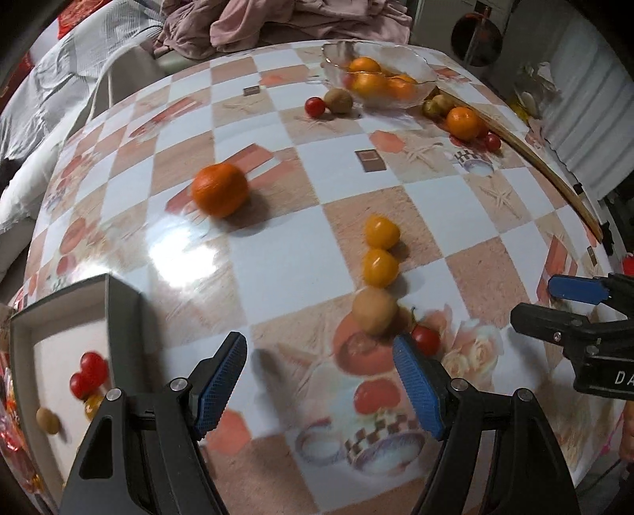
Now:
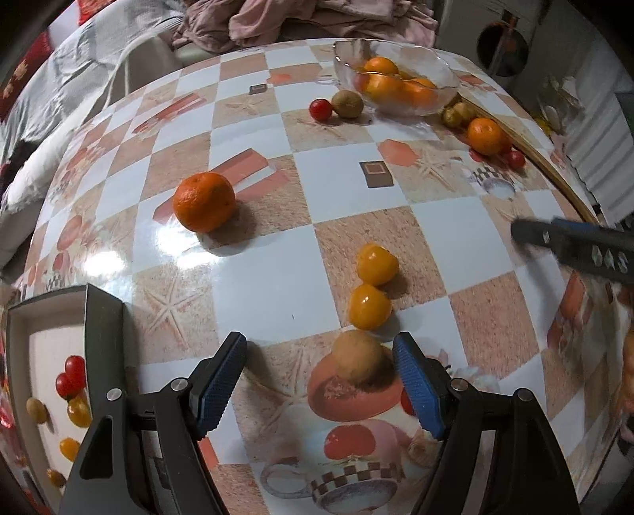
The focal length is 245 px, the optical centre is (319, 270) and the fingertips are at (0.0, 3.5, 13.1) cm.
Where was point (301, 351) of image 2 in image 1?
[323, 314]
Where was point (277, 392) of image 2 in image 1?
[305, 355]
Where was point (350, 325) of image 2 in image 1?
[364, 286]
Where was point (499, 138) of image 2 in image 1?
[476, 123]
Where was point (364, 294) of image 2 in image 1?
[376, 255]
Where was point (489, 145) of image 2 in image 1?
[467, 130]
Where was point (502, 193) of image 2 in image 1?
[482, 172]
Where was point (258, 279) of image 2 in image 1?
[276, 254]
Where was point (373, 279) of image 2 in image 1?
[381, 243]
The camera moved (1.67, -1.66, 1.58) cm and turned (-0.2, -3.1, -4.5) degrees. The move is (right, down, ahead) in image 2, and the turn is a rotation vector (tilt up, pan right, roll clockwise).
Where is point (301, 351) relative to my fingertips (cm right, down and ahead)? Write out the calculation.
Match in image 1: (323, 314)
Lens distortion: too large to triangulate
Depth ≈ 11.9 cm
Right of the camera ≈ -0.9 cm
Down from the camera ≈ 4.1 cm
From the fingertips = (right, down, depth) - fingertips = (-0.9, 4.1, 11.9) - (0.0, 3.5, 13.1) = (-0.9, 0.6, -1.2) cm
Is that point where the fingertips would close? yes
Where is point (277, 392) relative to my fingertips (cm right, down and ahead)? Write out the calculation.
Match in image 1: (305, 355)
Lens distortion: too large to triangulate
Depth ≈ 11.1 cm
Right of the camera ≈ -2.1 cm
Down from the camera ≈ 6.2 cm
From the fingertips = (right, down, depth) - fingertips = (-2.1, 6.2, 11.1) - (0.0, 3.5, 13.1) = (-2.1, 2.7, -2.0) cm
Is that point where the fingertips would close? no
